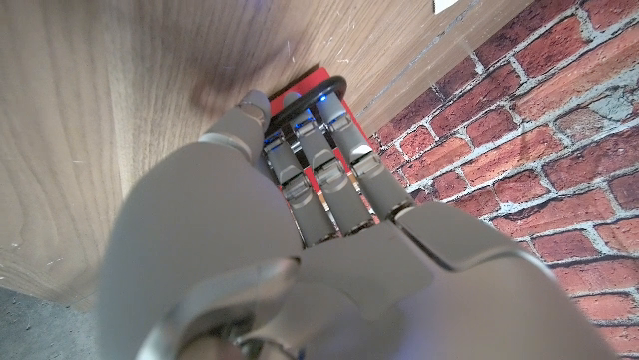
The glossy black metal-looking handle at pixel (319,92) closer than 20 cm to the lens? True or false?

True.

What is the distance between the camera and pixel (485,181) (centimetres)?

Around 55.2 cm.

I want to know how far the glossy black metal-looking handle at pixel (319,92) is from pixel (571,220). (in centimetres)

About 63.7 cm apart.

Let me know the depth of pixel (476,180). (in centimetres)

I'd estimate 56.5 cm.

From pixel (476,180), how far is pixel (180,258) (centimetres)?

I'd say 67.3 cm.

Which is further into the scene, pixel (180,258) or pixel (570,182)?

Pixel (570,182) is more distant.

